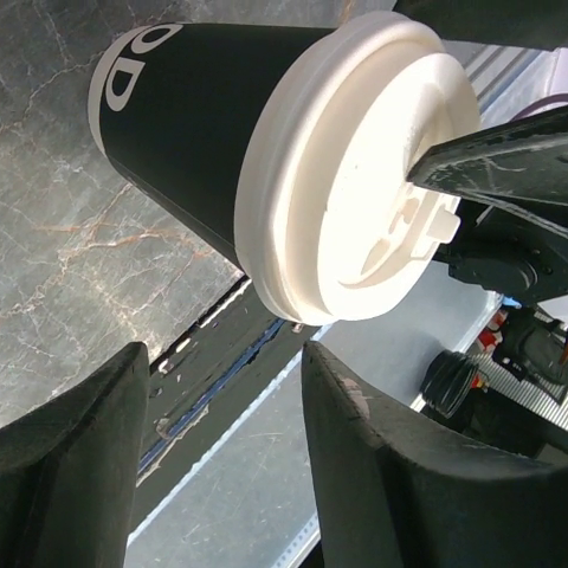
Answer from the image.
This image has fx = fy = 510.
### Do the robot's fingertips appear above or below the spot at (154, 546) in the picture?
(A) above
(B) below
A

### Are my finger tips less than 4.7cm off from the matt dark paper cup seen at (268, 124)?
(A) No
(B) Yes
A

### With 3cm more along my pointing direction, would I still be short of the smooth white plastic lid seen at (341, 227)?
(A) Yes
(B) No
B

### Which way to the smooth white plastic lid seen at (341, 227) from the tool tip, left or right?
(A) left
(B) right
B

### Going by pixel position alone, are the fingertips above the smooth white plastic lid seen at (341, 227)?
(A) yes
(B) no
B

